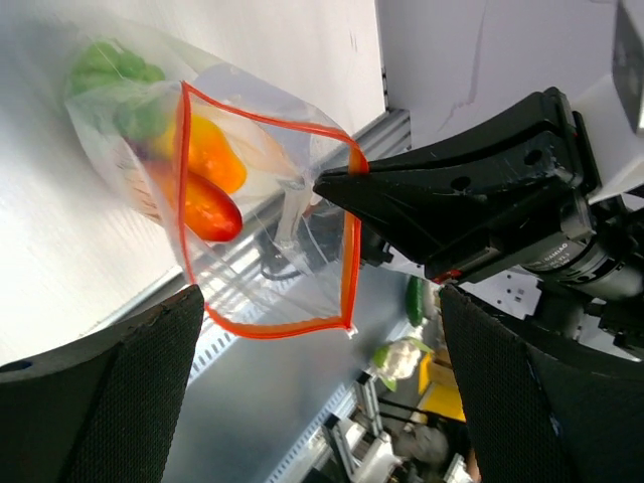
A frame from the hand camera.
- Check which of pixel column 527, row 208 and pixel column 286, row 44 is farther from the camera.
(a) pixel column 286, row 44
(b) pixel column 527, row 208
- a
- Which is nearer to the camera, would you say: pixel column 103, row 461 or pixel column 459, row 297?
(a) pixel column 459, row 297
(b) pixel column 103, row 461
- b
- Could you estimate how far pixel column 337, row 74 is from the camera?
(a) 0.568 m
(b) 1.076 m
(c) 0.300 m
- a
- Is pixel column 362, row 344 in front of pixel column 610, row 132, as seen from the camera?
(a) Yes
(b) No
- b
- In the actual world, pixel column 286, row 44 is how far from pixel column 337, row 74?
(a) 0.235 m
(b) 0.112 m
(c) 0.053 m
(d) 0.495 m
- b
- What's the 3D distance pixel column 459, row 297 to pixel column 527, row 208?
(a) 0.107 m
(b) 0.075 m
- b
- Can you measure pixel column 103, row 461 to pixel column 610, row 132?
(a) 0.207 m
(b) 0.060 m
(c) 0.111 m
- a
